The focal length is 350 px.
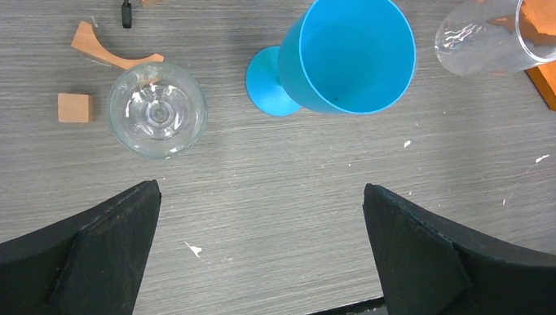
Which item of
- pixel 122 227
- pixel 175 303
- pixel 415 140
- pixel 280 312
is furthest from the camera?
pixel 415 140

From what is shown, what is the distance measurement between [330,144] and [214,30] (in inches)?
7.05

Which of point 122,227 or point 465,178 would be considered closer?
point 122,227

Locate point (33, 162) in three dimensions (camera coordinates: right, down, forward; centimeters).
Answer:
(-22.6, 0.5, 31.6)

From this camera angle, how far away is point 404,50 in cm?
24.3

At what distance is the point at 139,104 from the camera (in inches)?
9.17

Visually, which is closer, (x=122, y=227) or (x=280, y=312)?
(x=122, y=227)

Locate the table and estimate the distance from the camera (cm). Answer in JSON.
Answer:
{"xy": [19, 192], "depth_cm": 31.5}

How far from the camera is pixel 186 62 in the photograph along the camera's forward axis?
1.143 ft

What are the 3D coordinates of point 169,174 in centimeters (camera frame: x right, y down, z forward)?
(-11.0, 1.7, 35.4)

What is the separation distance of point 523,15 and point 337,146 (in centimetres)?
20.8

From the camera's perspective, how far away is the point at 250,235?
39.0cm

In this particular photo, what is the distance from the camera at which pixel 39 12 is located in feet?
0.996

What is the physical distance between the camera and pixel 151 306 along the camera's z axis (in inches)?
14.33

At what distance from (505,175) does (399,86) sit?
1.158 feet

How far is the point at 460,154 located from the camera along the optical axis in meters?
0.469

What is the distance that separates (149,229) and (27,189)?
258mm

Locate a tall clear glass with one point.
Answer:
[504,28]

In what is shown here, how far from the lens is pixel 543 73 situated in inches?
18.60

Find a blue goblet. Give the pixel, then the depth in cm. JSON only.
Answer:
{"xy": [349, 50], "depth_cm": 29.0}
